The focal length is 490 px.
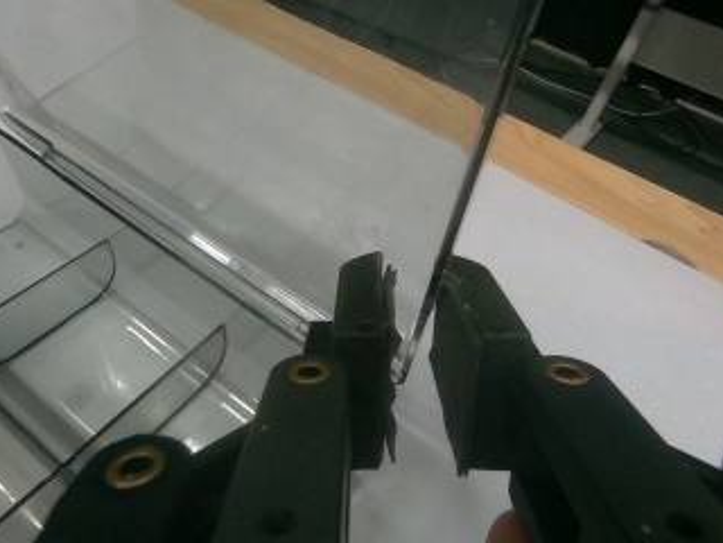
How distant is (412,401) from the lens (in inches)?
7.18

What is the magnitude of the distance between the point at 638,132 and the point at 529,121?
0.370 metres

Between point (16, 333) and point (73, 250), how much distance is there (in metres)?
0.044

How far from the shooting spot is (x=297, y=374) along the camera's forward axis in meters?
0.070

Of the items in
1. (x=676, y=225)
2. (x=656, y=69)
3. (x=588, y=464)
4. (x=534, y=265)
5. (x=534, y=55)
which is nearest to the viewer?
(x=588, y=464)

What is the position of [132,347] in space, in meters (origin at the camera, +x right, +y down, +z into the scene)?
(-0.084, 0.028, 0.180)

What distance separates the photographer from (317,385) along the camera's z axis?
6.7cm

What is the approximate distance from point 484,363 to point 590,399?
16mm

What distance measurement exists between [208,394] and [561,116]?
5.611ft

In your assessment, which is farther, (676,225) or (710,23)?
(710,23)

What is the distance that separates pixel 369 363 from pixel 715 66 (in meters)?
1.607

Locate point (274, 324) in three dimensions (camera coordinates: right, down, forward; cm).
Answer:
(-2.6, 1.6, 15.0)

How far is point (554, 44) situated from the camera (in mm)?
1903

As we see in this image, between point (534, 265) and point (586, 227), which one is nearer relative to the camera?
point (534, 265)

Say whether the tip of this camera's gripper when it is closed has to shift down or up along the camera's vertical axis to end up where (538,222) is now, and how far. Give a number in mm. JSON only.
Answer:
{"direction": "up", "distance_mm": 32}

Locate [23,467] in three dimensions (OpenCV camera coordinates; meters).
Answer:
(-0.102, 0.059, 0.148)

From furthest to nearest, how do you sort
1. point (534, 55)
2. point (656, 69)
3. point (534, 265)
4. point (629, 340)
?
1. point (534, 55)
2. point (656, 69)
3. point (534, 265)
4. point (629, 340)

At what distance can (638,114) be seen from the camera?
1632mm

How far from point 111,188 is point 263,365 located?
82mm

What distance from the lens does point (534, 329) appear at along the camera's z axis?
0.697 ft

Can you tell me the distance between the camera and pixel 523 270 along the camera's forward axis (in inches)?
9.26

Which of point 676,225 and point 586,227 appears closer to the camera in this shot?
point 586,227

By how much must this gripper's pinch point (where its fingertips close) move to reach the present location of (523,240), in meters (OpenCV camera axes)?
(0.073, -0.022, 0.136)

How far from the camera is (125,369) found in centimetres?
17.4

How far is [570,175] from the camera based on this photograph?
32.9 cm

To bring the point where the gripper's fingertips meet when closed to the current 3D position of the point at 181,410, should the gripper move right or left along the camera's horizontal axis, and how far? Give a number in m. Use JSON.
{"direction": "left", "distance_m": 0.070}

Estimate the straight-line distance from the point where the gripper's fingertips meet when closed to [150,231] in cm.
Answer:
9.9
